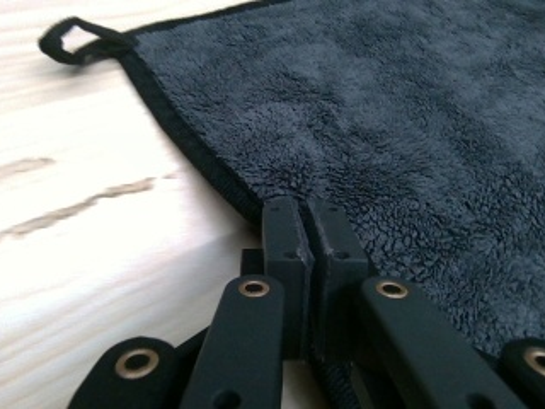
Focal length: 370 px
(1) please estimate depth for the surface at [184, 166]
A: 13.7 cm
B: 6.9 cm
Solution: A
(2) please estimate depth for the surface at [339, 230]
A: 5.0 cm
B: 8.8 cm
Solution: B
(3) please estimate depth for the surface at [40, 358]
A: 6.1 cm
B: 2.2 cm
C: 3.6 cm
D: 10.1 cm
Solution: D
